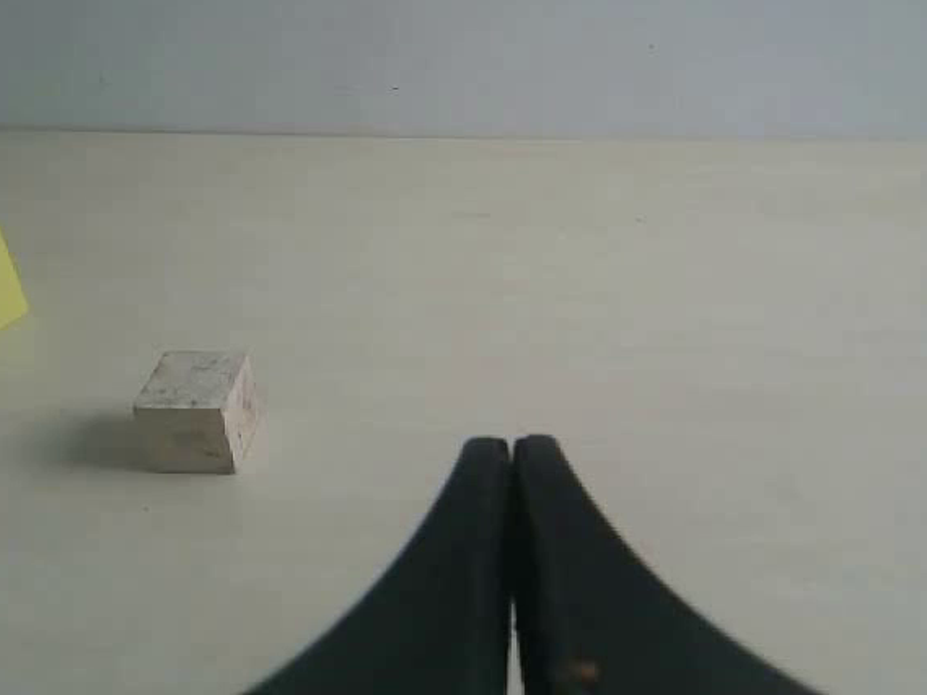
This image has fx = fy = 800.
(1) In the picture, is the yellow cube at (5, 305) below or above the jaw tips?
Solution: above
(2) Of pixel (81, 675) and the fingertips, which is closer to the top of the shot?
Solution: the fingertips
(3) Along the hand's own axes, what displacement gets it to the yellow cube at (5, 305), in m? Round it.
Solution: 0.28 left, 0.10 down and 0.32 forward
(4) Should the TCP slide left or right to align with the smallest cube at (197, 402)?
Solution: left
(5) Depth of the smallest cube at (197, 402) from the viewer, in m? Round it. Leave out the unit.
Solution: 0.34
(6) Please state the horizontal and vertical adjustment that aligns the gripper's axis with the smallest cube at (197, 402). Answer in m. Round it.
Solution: 0.13 left and 0.10 down
